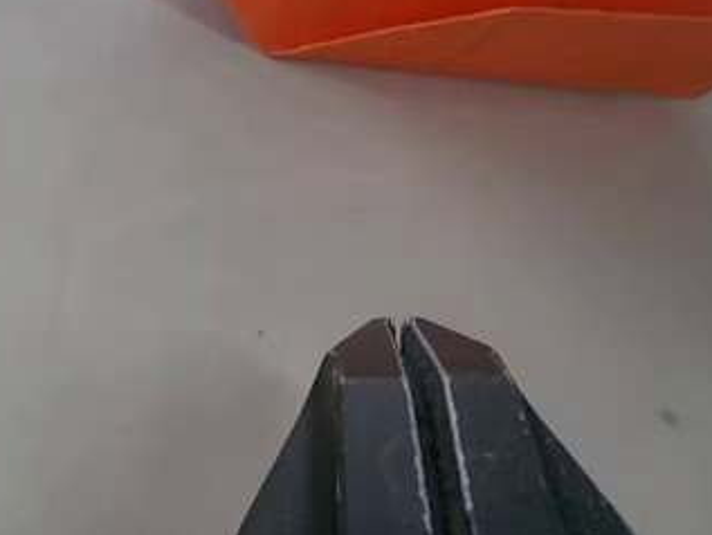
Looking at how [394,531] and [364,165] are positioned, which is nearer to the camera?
[394,531]

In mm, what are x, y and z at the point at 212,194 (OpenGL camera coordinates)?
(-22, 11, -137)

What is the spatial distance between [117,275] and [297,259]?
0.028m

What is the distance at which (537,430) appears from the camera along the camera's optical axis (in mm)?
72

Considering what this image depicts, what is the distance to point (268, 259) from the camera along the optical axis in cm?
13.2

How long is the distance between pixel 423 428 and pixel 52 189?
0.252 ft

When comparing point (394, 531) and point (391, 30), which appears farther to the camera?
point (391, 30)

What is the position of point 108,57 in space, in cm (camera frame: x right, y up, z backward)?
(-4.1, 3.5, -14.8)

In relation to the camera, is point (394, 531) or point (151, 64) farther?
point (151, 64)

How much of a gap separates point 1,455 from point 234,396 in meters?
0.029

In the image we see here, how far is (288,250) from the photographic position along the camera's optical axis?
135mm

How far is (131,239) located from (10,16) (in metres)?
0.049

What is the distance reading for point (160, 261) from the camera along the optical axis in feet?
0.408

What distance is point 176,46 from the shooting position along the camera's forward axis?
156 mm

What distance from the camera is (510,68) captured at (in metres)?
0.180

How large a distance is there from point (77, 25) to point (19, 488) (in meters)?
0.085

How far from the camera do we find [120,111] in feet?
0.463

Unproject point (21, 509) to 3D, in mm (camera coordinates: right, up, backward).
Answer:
(-37, -27, -96)

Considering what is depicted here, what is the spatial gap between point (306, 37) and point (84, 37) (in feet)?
0.132

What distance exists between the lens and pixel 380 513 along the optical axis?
0.203 feet

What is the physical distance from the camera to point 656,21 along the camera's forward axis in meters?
0.167
